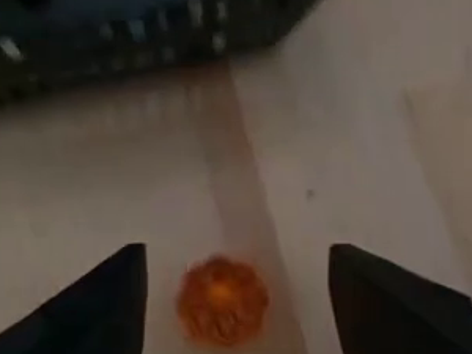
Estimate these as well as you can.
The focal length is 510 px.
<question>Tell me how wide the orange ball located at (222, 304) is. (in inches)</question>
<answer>0.9 inches.</answer>
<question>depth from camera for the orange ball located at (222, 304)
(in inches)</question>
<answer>5.3 inches.</answer>
